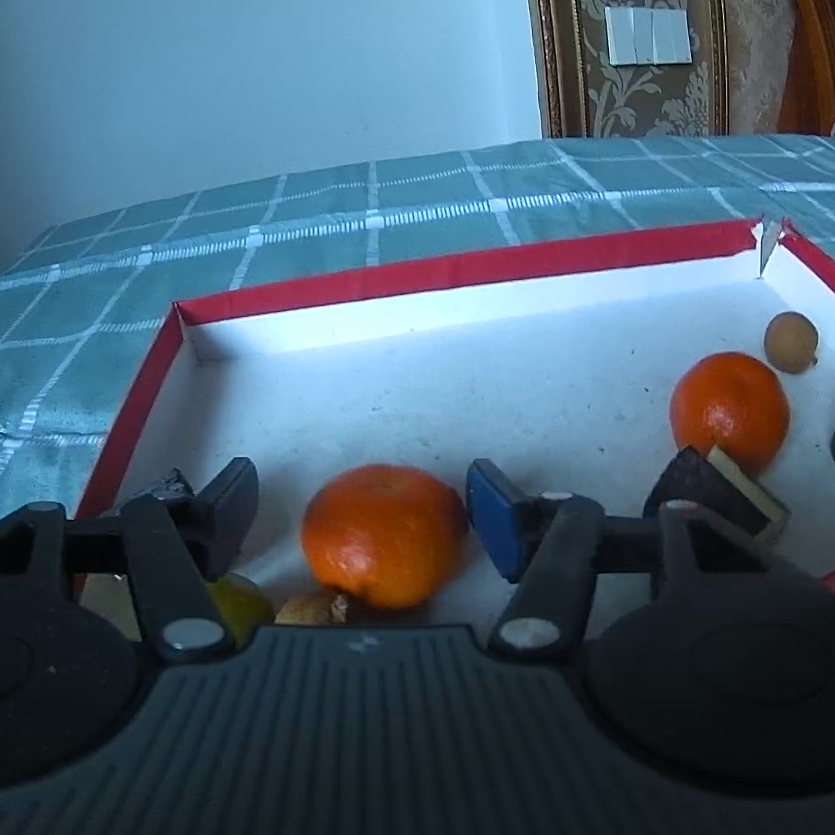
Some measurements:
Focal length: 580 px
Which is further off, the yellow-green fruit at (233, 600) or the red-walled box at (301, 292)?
red-walled box

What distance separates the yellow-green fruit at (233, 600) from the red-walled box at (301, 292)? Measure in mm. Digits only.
164

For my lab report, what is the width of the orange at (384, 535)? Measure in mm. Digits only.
44

